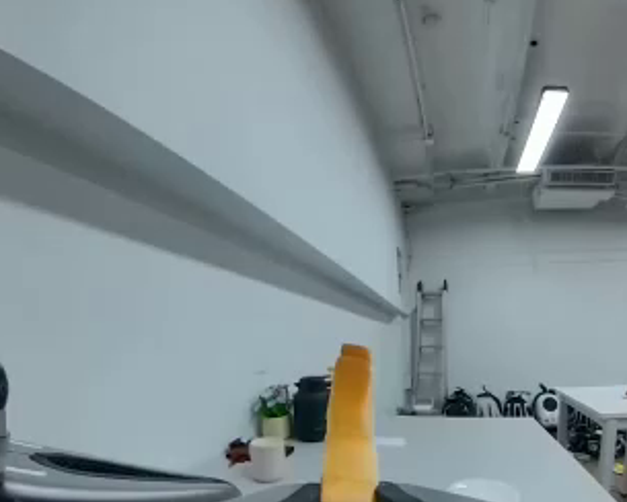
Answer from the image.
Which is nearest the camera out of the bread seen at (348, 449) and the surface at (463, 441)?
the bread seen at (348, 449)
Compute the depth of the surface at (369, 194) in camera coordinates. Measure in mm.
around 2316 mm
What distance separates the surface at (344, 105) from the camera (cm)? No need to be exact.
around 195 cm
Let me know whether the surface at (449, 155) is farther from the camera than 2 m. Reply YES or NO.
YES
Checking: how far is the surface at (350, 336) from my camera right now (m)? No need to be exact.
around 1.96 m
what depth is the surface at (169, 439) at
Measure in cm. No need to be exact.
around 63 cm
